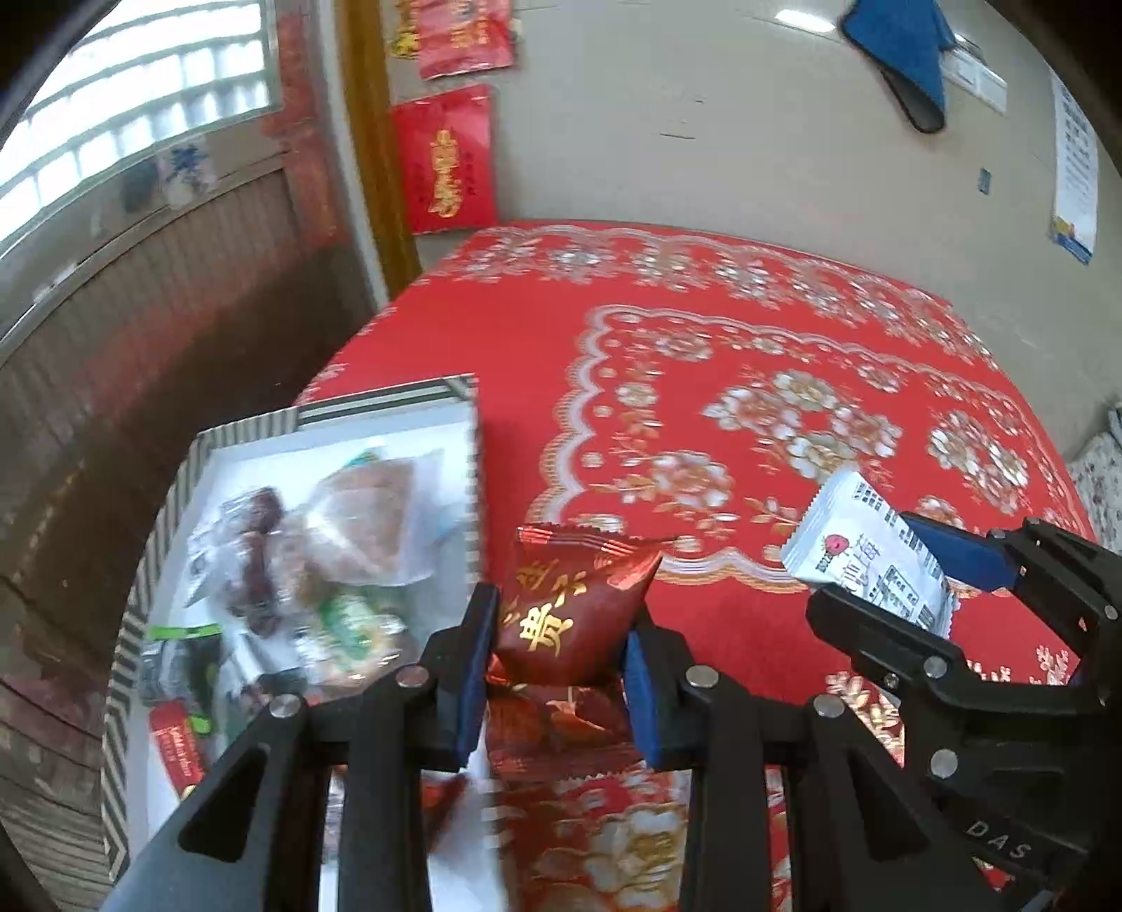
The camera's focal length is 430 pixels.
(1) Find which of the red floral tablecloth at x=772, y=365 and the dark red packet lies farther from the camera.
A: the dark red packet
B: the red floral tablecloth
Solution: B: the red floral tablecloth
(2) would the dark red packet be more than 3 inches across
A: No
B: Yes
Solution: A: No
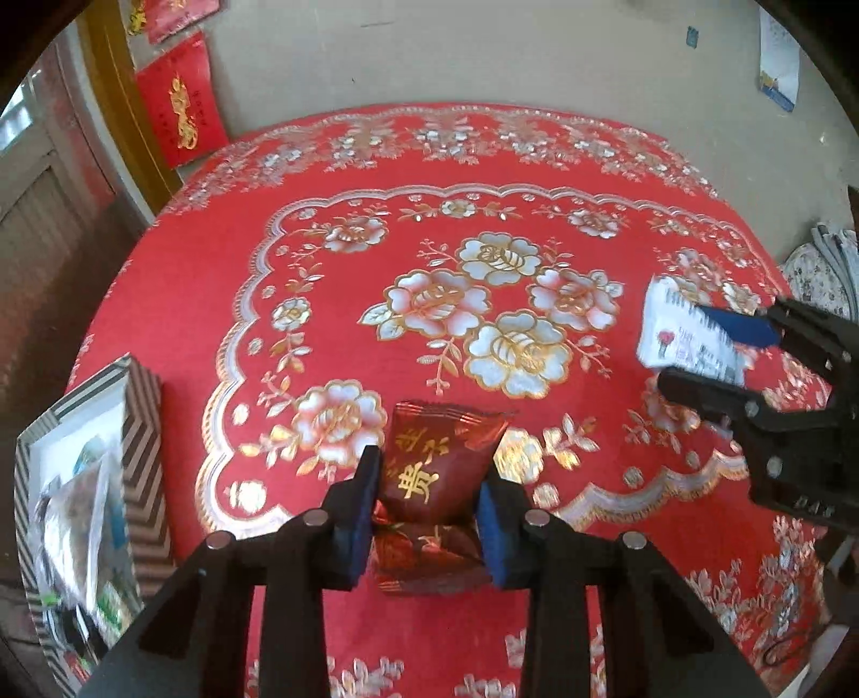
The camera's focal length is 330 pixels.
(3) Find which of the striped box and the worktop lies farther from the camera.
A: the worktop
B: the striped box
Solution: A: the worktop
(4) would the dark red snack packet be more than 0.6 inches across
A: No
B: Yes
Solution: B: Yes
